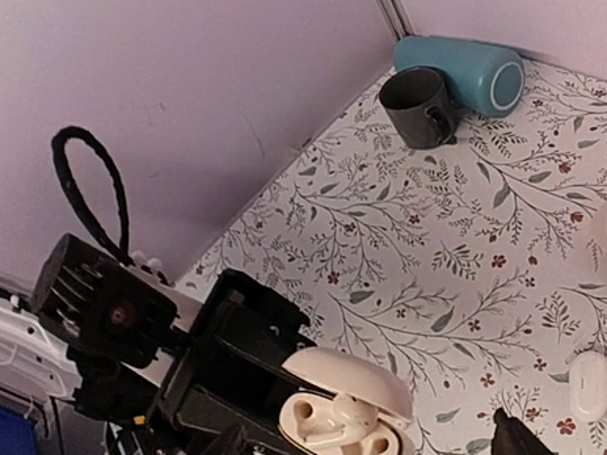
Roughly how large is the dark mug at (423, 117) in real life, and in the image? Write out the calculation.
Real size ≈ 11.5 cm
Edges: (404, 71), (435, 146)
Size in the image = √((435 − 404)² + (146 − 71)²) = 81 px
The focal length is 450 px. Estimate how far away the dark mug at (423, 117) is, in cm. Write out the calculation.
Depth = focal length × real size / size in the image = 450 × 11.5 / 81 = 63.9 cm
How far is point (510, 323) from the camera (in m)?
0.439
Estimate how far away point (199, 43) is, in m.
0.617
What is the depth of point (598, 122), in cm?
53.3
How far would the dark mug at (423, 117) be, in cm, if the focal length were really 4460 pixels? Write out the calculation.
Depth = focal length × real size / size in the image = 4460 × 11.5 / 81 = 633.2 cm
